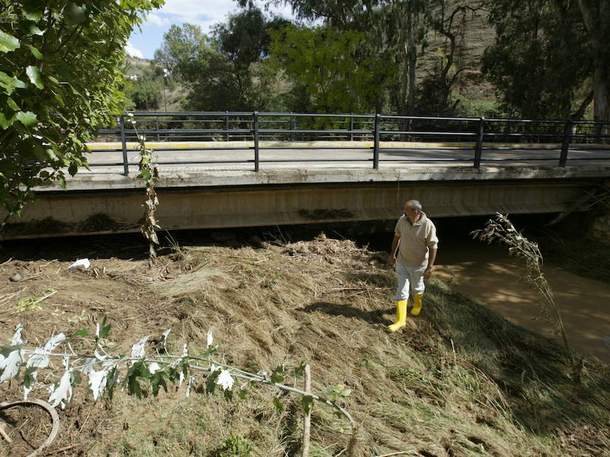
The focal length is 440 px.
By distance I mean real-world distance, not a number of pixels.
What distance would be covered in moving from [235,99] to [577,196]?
88.7 ft

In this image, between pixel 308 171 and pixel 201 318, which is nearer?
pixel 201 318

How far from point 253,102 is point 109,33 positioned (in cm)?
3264

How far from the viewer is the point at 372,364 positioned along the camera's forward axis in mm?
4942

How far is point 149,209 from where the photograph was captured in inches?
266

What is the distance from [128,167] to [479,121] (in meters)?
6.52

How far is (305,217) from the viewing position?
27.9ft

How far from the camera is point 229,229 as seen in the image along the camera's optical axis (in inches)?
356

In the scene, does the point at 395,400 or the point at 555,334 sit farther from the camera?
the point at 555,334

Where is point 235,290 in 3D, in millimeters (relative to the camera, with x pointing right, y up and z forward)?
(-1005, -889, 6286)

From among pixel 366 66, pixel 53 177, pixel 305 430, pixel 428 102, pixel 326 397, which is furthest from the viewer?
pixel 428 102

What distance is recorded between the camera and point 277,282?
6.74 m

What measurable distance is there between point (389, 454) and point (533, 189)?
818 centimetres

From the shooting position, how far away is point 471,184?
9.30 m

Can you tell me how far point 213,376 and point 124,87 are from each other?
351 centimetres

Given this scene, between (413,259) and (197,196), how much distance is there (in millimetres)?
4143

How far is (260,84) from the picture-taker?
34382mm

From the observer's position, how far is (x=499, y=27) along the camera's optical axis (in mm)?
27008

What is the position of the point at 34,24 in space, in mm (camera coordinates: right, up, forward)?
(-1041, 785, 1664)

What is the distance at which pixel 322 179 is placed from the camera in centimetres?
791

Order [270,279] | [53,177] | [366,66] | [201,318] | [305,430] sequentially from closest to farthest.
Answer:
[53,177] < [305,430] < [201,318] < [270,279] < [366,66]

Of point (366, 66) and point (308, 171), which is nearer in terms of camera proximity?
point (308, 171)

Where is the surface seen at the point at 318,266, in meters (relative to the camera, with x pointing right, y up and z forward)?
(0.23, -0.65, 7.63)
